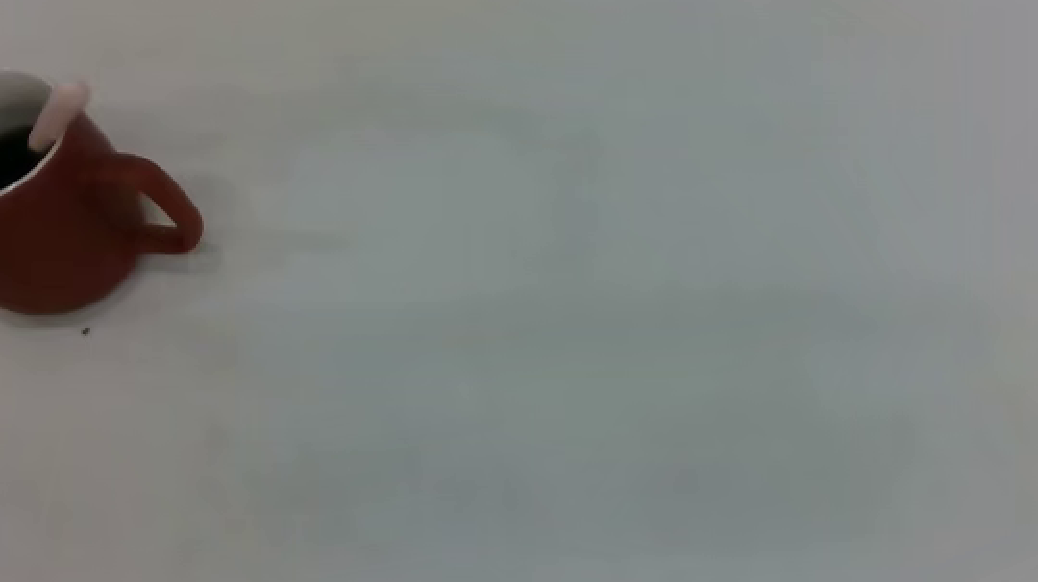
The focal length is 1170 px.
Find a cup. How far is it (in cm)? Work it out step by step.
Pixel: (47, 231)
Opposite edges: (76, 85), (76, 310)
Size in the image = 310 - 85 = 225 px
True size ≈ 11.0 cm
Distance from the camera = focal length · true size / size in the image = 1170 · 11.0 / 225 = 57.2 cm
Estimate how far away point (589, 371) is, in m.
0.543
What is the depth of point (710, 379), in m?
0.539
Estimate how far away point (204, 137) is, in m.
0.621
